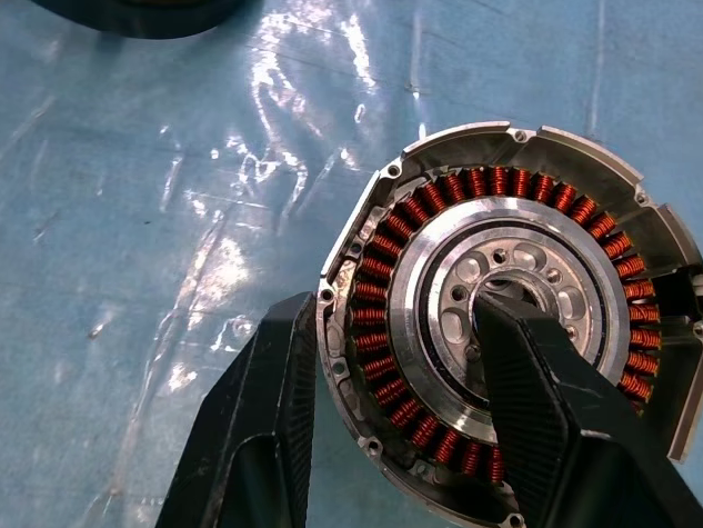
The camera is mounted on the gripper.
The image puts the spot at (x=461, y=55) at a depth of 14.8 cm.
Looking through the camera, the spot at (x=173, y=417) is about 10.9 cm away.
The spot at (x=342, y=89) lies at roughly 13.6 cm from the camera.
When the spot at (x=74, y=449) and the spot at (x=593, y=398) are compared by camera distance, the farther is the spot at (x=74, y=449).
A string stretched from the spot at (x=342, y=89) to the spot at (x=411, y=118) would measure 2.4 cm.
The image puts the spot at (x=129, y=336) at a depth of 11.1 cm.
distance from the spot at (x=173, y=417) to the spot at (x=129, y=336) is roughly 2.4 cm
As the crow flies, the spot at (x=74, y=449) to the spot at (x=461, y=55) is 16.2 cm.
